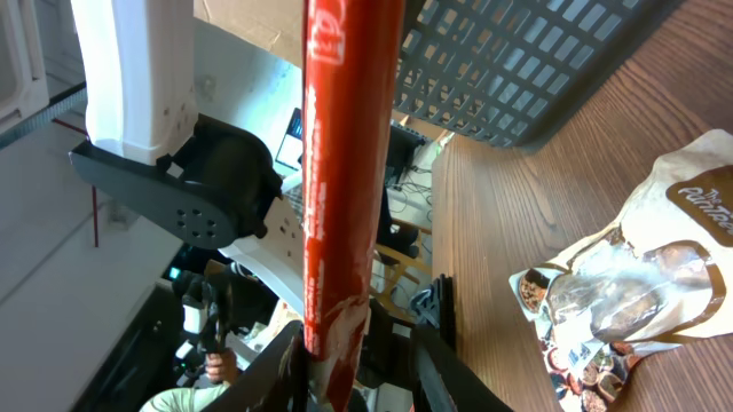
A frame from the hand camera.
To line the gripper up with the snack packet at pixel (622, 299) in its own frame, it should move 19.2cm right and 10.7cm down.
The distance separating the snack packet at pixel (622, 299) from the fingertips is 26.6cm.
